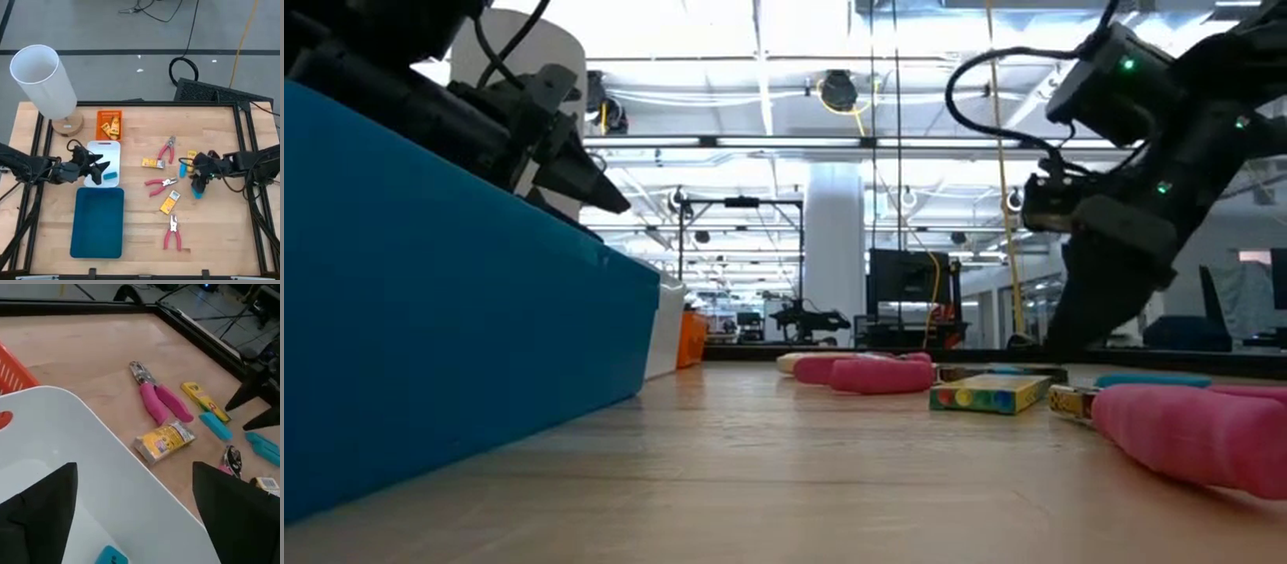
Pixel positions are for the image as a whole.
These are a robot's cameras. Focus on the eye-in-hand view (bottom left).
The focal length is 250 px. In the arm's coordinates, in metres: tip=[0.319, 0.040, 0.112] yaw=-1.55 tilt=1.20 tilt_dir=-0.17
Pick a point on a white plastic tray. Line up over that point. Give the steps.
White plastic tray: at (15, 478)
Going straight down, the gripper lands at: (53, 559)
Error right in the picture ≈ -0.043 m
Error up in the picture ≈ 0.058 m
Picture right, in the arm's axes = (cos(yaw), sin(yaw)) = (cos(-1.55), sin(-1.55)) = (0.021, -1.000)
Picture up, in the arm's axes = (-sin(yaw), cos(yaw)) = (1.000, 0.021)
Move = error right × picture right + error up × picture up = -0.043 × (0.021, -1.000) + 0.058 × (1.000, 0.021) = (0.057, 0.044) m
Target = tip + move = (0.319, 0.040) + (0.057, 0.044) = (0.376, 0.084) m
Distance to move = √(0.057² + 0.044²) = 0.072 m
Lined up before the move (within 0.02 m)? 0.072 ≥ 0.02, so no
